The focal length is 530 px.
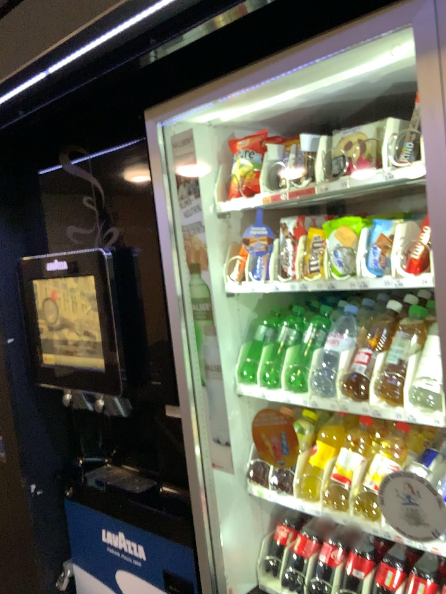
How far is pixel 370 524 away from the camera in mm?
1187

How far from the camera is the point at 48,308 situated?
1.70 metres

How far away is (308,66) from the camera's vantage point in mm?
964

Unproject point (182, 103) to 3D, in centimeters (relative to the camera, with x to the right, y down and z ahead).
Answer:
(-9, -43, 117)

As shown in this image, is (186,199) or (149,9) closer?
(149,9)

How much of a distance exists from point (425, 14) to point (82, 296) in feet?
3.76

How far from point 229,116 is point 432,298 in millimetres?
595

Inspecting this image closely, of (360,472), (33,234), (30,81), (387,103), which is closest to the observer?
(30,81)

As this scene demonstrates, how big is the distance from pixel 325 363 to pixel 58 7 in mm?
929

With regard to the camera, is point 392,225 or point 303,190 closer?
point 392,225

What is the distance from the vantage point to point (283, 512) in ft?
4.87

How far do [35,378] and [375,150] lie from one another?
1290mm

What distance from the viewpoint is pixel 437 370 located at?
98 cm

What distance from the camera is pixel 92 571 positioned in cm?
178

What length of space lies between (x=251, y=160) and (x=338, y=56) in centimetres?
43

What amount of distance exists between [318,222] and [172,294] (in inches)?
16.1

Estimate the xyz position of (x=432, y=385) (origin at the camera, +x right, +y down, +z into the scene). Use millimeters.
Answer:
(410, 174, 1047)

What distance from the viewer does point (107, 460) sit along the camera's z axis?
1.86 metres

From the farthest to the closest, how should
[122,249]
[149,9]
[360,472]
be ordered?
[122,249]
[360,472]
[149,9]

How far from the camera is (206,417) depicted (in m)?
1.30

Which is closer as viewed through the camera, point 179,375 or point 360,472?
point 360,472

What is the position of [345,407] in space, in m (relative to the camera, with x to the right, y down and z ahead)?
(0.27, 0.25, 1.19)

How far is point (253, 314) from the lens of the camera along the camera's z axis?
1.48m
